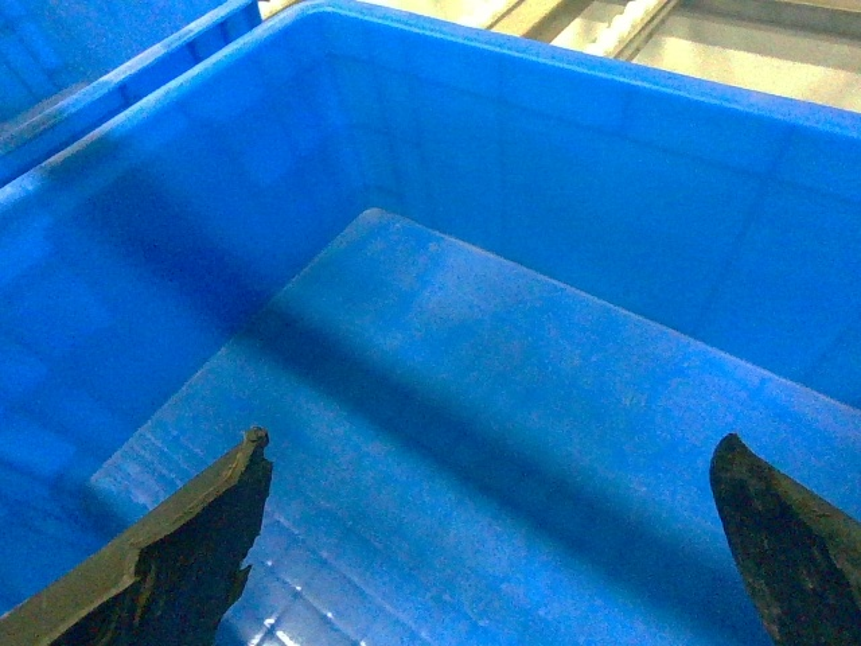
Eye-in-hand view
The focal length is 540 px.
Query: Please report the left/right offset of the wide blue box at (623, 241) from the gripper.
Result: right 3.7in
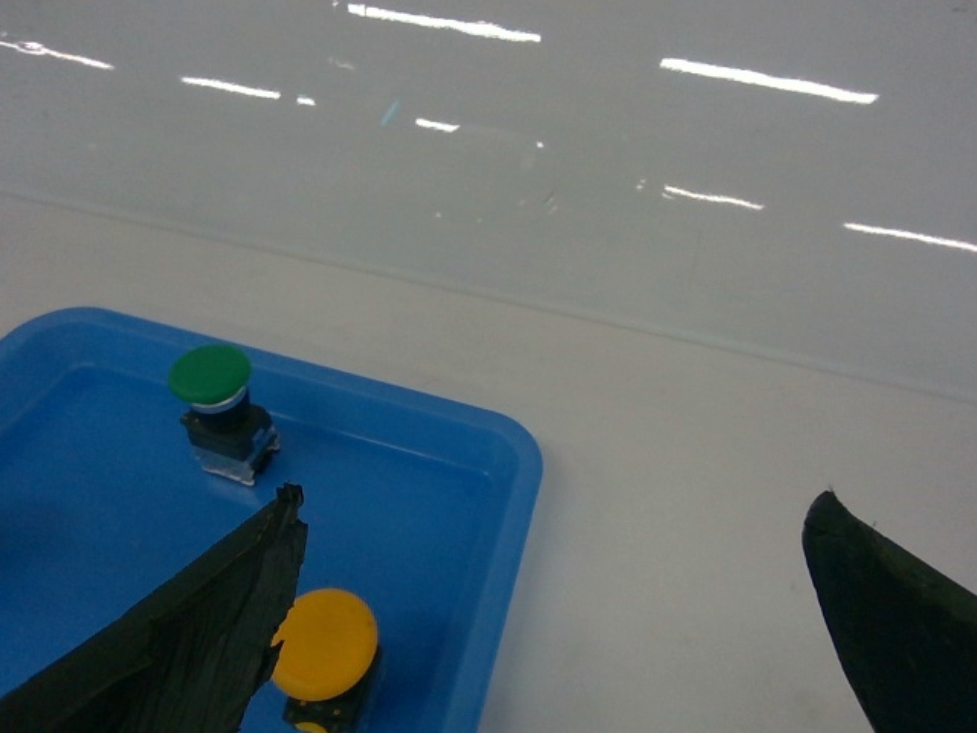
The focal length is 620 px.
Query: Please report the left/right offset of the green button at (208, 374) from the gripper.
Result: left 5.9in
